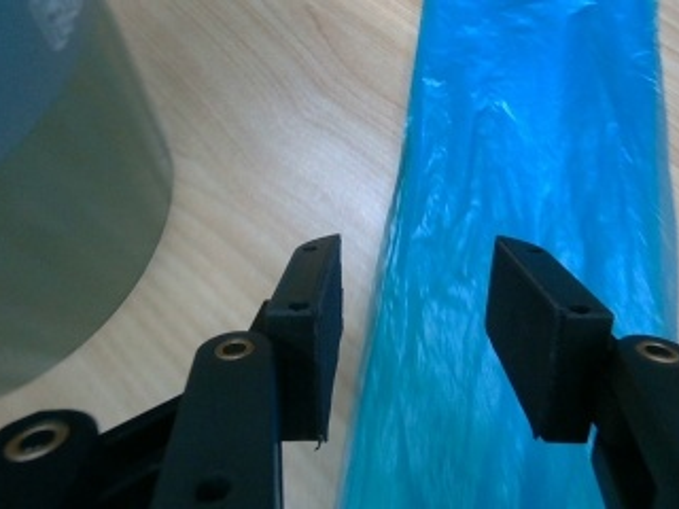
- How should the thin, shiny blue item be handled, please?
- Gently, to avoid tearing it.
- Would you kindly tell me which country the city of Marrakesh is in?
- Morocco
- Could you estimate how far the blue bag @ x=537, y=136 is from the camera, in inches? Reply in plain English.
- It's about 7.5 inches away.
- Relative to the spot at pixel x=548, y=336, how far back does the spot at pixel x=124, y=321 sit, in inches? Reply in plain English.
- Roughly 3.8 inches farther from the camera.
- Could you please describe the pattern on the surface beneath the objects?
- It has a pale, streaky wood-grain pattern.
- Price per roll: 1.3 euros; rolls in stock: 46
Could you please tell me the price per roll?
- 1.3 euros
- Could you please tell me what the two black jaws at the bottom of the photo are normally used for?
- Gripping and holding objects.
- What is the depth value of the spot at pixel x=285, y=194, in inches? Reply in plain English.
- Around 7.4 inches.
